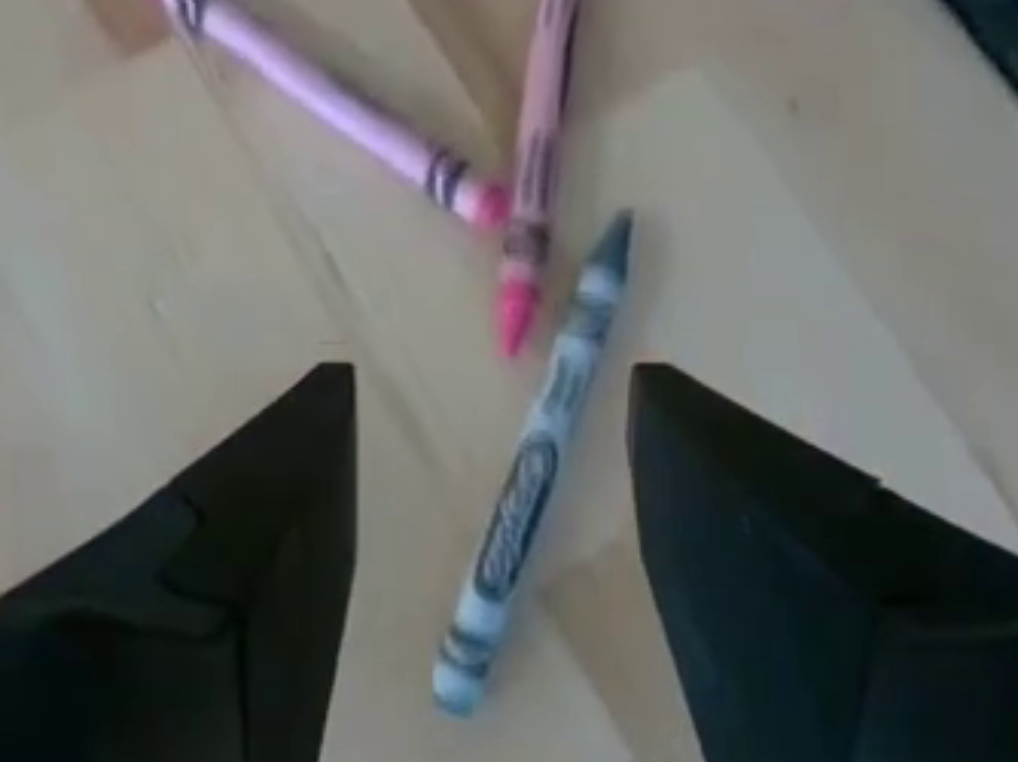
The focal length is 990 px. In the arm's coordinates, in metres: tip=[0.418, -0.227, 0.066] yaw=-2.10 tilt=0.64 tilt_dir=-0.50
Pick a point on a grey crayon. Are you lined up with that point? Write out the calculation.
Grey crayon: at (531, 461)
Where the gripper would land if lowered vertically: (481, 463)
Error right in the picture ≈ 0.008 m
Error up in the picture ≈ 0.000 m
Picture right, in the arm's axes = (cos(yaw), sin(yaw)) = (cos(-2.10), sin(-2.10)) = (-0.505, -0.863)
Picture up, in the arm's axes = (-sin(yaw), cos(yaw)) = (0.863, -0.505)
Move = error right * picture right + error up * picture up = 0.008 * (-0.505, -0.863) + 0.000 * (0.863, -0.505) = (-0.004, -0.007) m
Target = tip + move = (0.418, -0.227) + (-0.004, -0.007) = (0.414, -0.234) m
Distance to move = sqrt((-0.004)^2 + (-0.007)^2) = 0.008 m
Lined up (within 0.02 m)? 0.008 < 0.02, so yes
